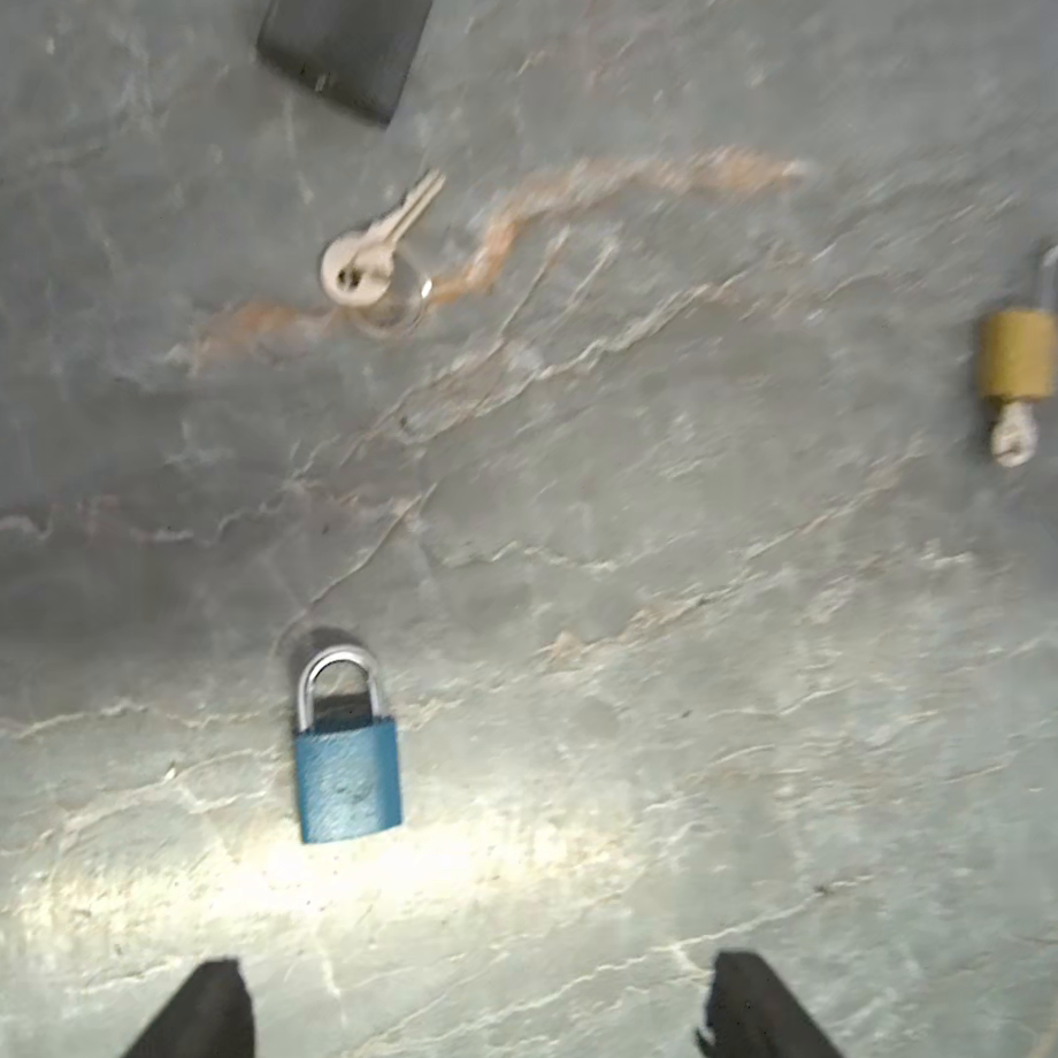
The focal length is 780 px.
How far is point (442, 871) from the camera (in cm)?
20.1
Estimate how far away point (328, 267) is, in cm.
18.2
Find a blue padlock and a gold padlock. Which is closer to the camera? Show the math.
Blue padlock: pixel (347, 756), depth ≈ 18.3 cm
Gold padlock: pixel (1021, 338), depth ≈ 23.6 cm
Compare the depths: 18.3 < 23.6
Answer: blue padlock
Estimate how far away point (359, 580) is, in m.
0.190
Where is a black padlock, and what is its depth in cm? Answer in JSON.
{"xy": [347, 13], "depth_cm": 17.2}
